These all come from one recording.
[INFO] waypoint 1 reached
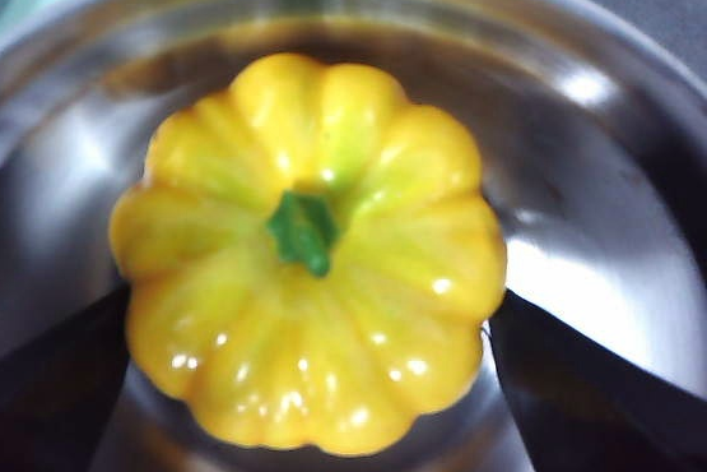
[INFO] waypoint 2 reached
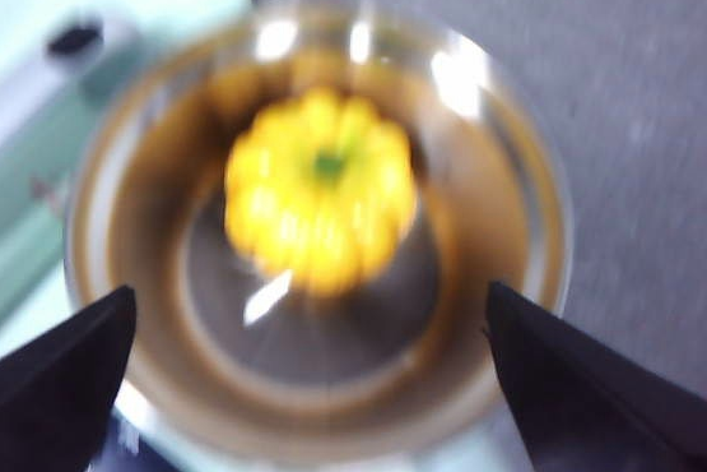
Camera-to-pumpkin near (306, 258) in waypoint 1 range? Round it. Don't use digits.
nine centimetres
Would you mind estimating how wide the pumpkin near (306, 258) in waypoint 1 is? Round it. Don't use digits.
seven centimetres
